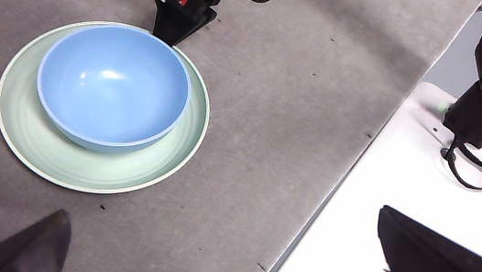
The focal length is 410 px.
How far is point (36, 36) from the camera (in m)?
0.490
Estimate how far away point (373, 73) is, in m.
0.578
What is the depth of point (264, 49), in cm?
56.0
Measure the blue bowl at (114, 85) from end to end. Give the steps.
Physical size ≈ 14.5 cm
Edges: (38, 88), (190, 88)
Apparent size = 190 - 38 = 152 px
